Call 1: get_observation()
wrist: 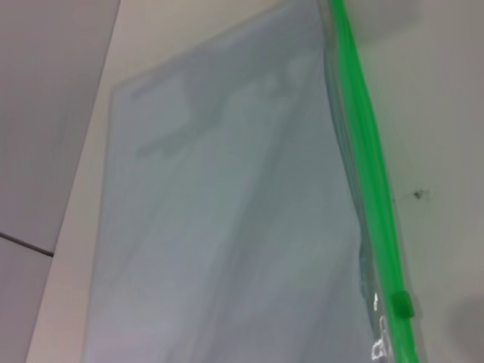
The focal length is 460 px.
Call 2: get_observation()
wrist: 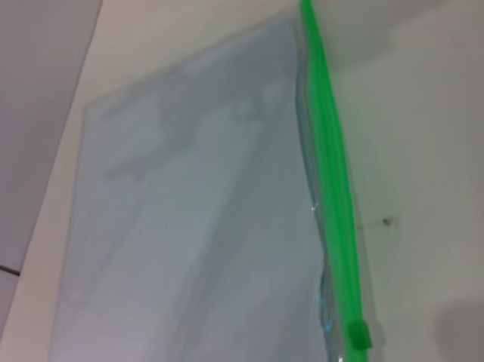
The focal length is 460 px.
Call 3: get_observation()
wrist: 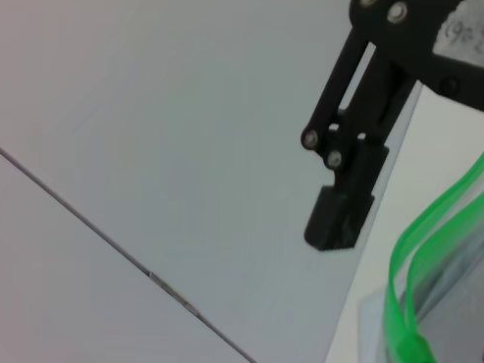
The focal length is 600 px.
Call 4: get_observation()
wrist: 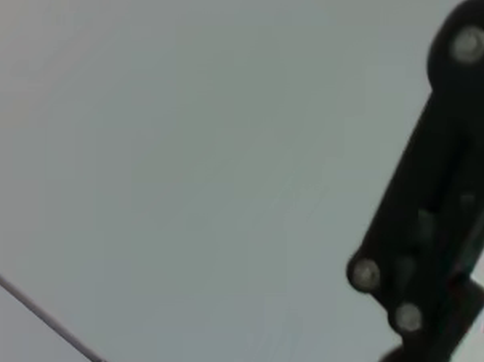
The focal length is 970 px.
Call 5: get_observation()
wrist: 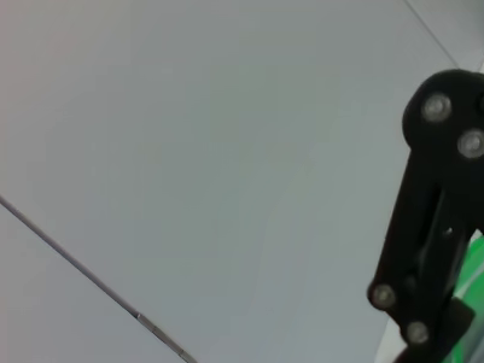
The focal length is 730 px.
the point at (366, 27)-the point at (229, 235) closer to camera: the point at (229, 235)
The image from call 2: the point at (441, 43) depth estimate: 28.6 centimetres
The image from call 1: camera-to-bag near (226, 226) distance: 31.1 centimetres
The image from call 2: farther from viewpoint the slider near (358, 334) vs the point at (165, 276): the point at (165, 276)
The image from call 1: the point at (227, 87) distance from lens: 37.0 centimetres
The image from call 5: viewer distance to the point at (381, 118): 55.4 centimetres
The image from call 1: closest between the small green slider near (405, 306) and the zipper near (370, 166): the small green slider
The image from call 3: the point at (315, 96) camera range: 52.7 centimetres
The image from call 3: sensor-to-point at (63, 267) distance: 35.5 centimetres
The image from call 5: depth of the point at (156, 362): 38.7 centimetres
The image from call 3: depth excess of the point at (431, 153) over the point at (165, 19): 11.0 centimetres
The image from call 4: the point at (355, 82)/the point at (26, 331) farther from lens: the point at (355, 82)
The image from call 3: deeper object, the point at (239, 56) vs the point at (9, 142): the point at (239, 56)
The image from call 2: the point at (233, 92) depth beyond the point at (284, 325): 10.3 centimetres
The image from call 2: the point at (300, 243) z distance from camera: 26.9 centimetres
